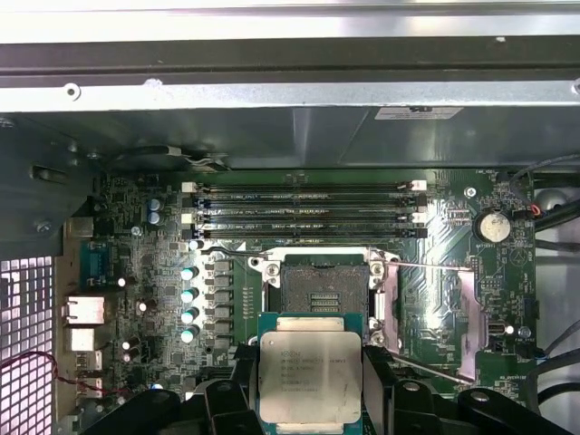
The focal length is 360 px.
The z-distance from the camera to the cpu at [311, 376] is 0.151 m.
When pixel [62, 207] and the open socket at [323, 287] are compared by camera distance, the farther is the open socket at [323, 287].
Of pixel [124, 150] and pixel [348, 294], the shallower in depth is pixel [124, 150].
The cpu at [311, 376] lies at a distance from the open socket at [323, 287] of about 0.095 m.
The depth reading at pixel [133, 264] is 0.250 m.
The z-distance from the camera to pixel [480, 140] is 0.178 m.
